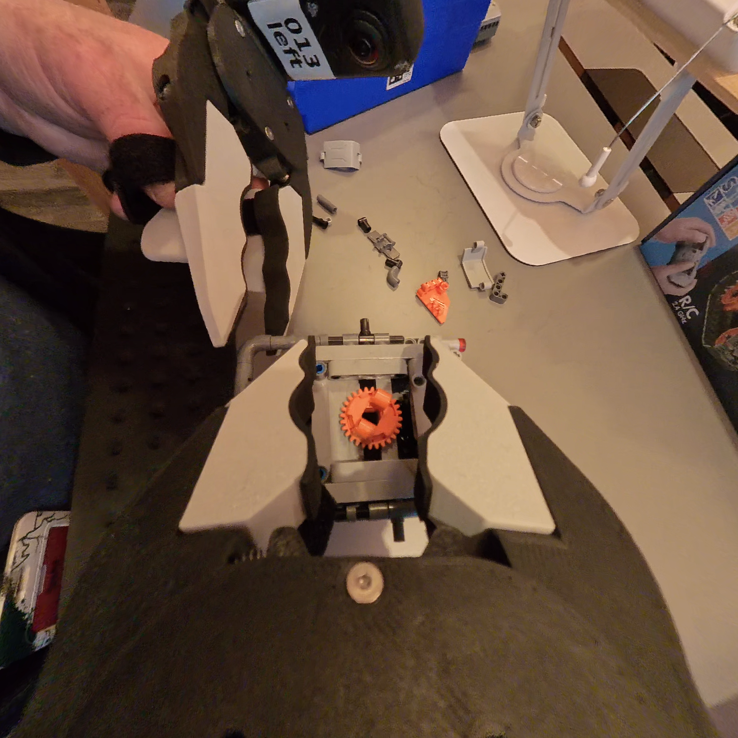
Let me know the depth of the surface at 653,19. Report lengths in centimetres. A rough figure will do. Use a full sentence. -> The surface at 653,19 has a depth from the camera of 20 centimetres.
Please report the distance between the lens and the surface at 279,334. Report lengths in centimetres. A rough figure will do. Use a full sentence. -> The camera is separated from the surface at 279,334 by 17 centimetres.
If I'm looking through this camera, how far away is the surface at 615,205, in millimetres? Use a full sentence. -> In camera coordinates, the surface at 615,205 has a depth of 357 millimetres.
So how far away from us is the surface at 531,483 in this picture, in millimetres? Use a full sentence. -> Along the camera's viewing axis, the surface at 531,483 is 70 millimetres out.
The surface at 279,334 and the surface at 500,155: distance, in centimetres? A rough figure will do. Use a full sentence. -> The surface at 279,334 and the surface at 500,155 are 37 centimetres apart.
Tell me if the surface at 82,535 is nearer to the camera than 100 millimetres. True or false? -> False
